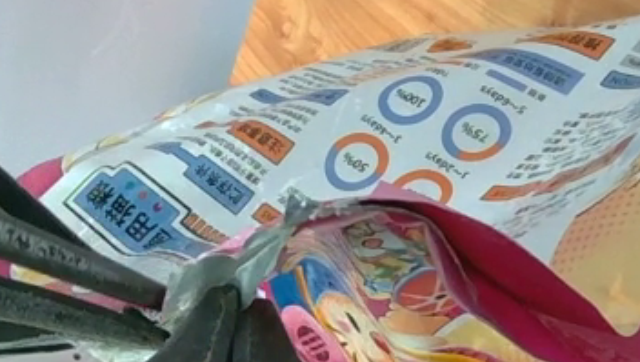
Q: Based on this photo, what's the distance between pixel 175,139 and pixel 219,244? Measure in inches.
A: As the crow flies, pixel 175,139 to pixel 219,244 is 2.3in.
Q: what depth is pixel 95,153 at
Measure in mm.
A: Pixel 95,153 lies at roughly 343mm from the camera.
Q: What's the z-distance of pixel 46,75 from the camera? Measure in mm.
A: Seen from the camera, pixel 46,75 lies at a depth of 721mm.
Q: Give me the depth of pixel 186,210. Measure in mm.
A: Seen from the camera, pixel 186,210 lies at a depth of 304mm.
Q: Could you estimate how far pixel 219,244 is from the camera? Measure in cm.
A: The estimated depth of pixel 219,244 from the camera is 29.3cm.
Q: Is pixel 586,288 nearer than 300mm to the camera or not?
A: yep
